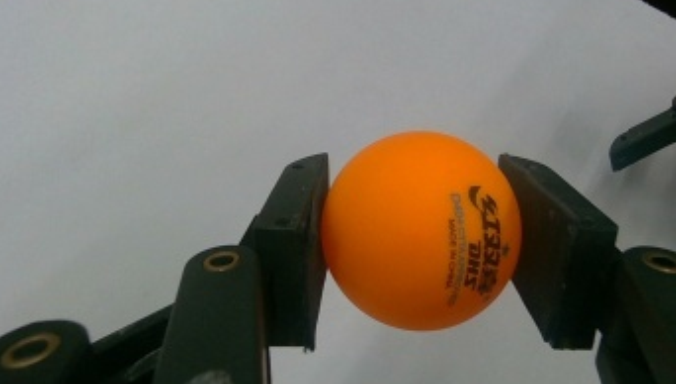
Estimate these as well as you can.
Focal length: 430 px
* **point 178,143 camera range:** 24.4 cm.
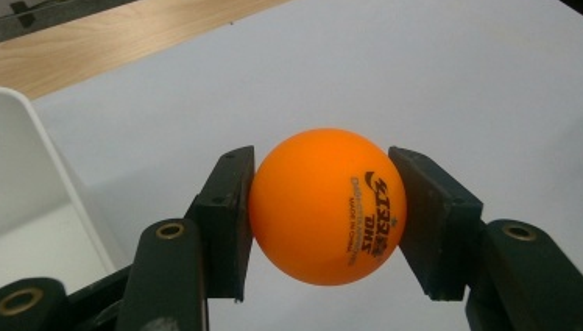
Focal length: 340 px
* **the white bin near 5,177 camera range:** 19.0 cm.
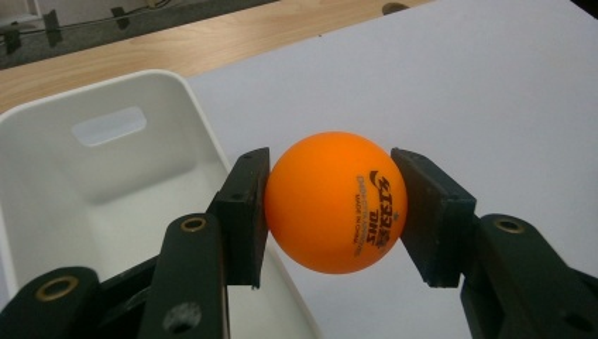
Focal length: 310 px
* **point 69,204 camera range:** 20.4 cm.
